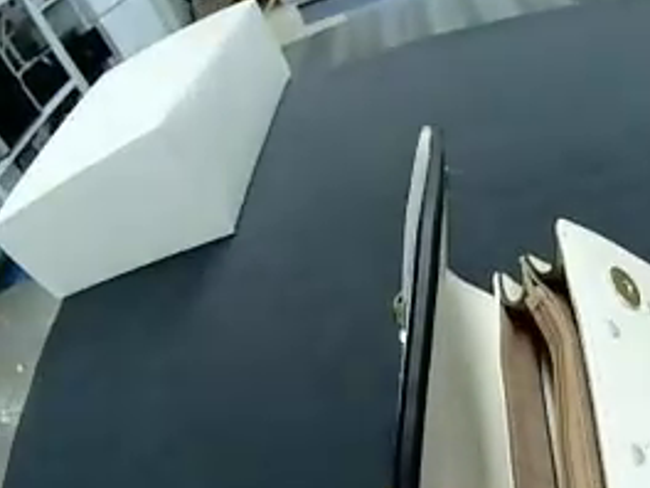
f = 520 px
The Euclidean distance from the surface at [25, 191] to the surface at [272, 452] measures 0.456 metres.
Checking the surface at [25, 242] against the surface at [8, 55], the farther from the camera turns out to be the surface at [8, 55].
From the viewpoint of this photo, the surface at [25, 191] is 0.565 metres away.
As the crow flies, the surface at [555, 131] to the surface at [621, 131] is 0.063 metres.
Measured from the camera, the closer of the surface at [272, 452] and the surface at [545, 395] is the surface at [545, 395].
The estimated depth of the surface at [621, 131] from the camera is 0.410 metres.
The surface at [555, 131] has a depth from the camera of 0.446 metres.
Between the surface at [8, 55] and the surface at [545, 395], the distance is 4.149 metres.
